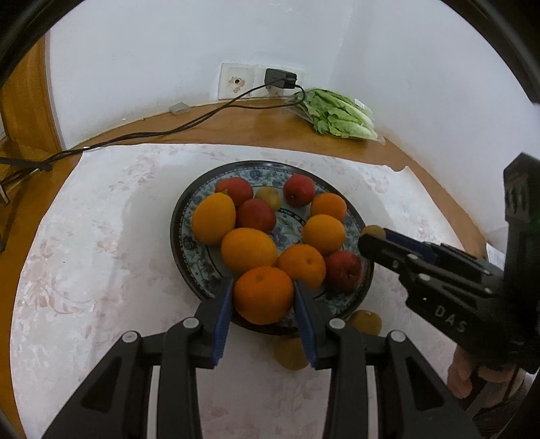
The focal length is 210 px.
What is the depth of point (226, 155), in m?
0.25
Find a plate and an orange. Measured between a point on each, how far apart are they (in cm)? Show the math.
Plate: pixel (183, 257), depth ≈ 13.4 cm
Orange: pixel (264, 294), depth ≈ 10.4 cm
Gap in the image plane ≈ 5.7 cm
Depth gap = 13.4 - 10.4 = 3.0 cm
Straight-line distance = sqrt(gap in the image plane^2 + depth gap^2) = sqrt(5.7^2 + 3.0^2) = 6.4 cm
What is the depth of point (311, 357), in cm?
6.9
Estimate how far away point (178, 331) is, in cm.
7.0
